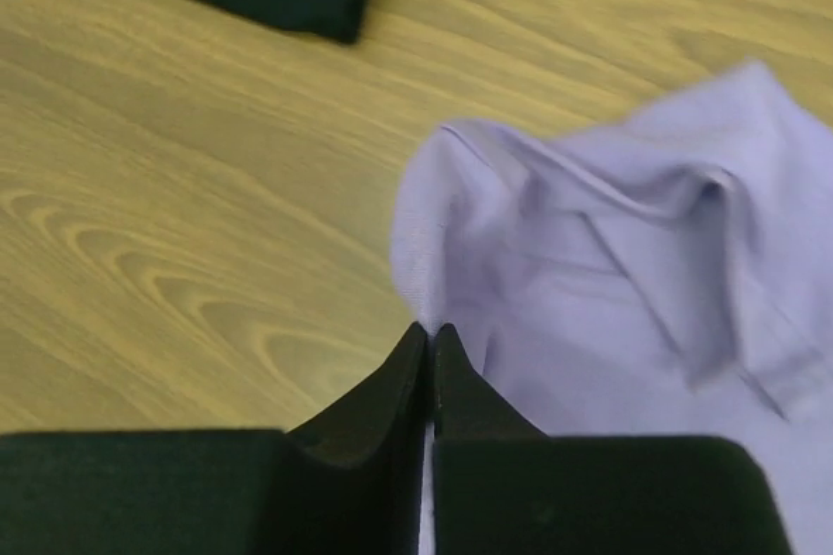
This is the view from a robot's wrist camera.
Query: How far forward until the jaws are level with the lavender cloth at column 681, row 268 in cm?
Result: 3.4
Query: Which way to the lavender cloth from the tool tip, left or right?
Result: right
